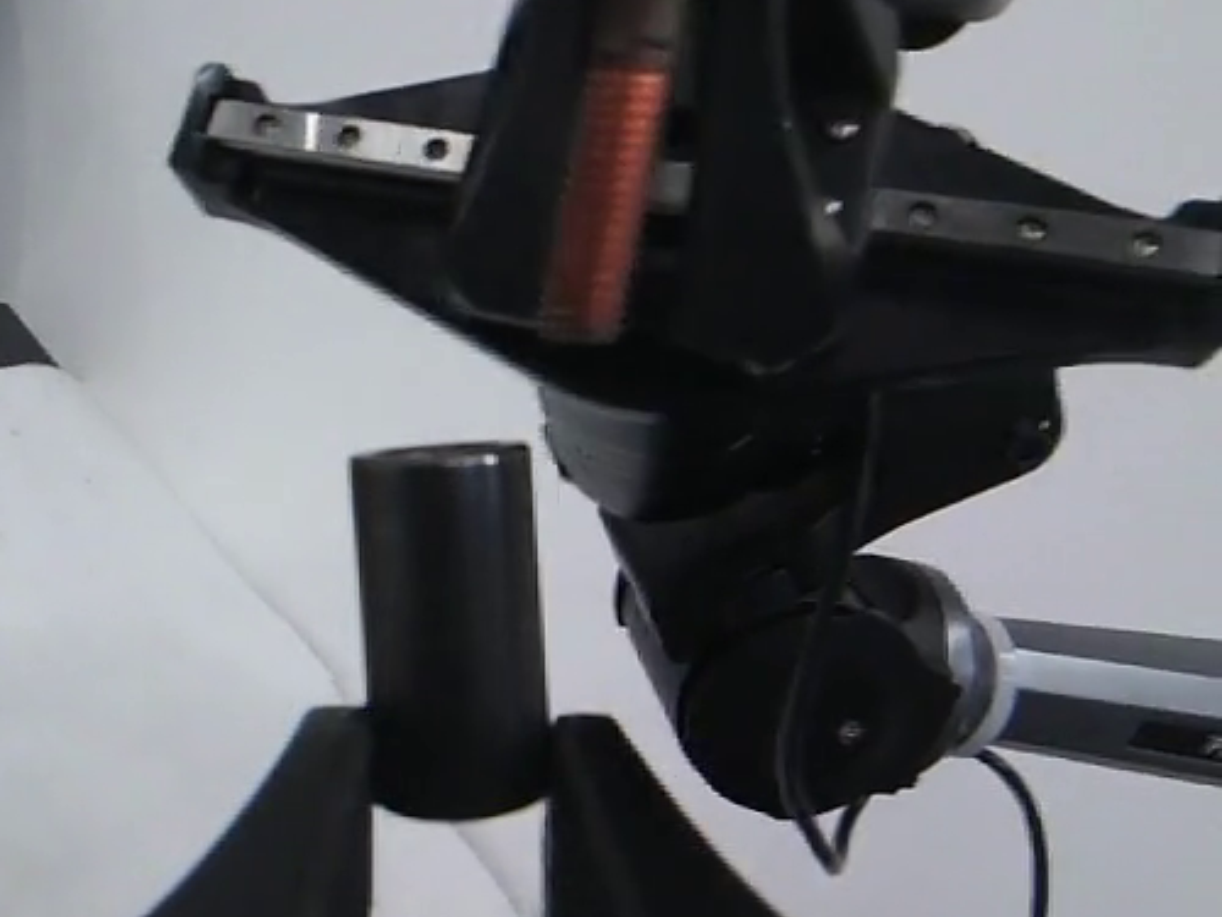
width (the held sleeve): 17 millimeters
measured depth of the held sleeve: 110 millimeters
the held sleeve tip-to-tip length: 34 millimeters
